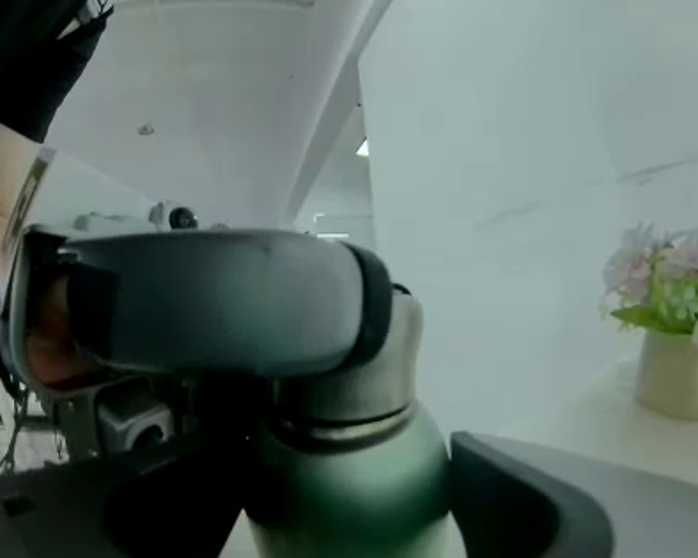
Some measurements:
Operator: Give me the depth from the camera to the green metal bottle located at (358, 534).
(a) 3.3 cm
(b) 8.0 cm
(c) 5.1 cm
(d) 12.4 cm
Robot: (c)
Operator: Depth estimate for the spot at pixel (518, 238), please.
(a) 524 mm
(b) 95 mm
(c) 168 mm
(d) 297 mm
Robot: (a)
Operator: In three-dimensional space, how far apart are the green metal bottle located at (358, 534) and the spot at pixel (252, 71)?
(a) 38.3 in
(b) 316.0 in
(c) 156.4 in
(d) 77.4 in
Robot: (c)
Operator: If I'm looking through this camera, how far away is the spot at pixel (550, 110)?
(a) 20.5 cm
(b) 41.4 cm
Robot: (b)
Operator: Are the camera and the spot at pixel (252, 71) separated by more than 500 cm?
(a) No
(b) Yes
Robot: (a)
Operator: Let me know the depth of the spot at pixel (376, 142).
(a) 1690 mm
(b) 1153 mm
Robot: (b)
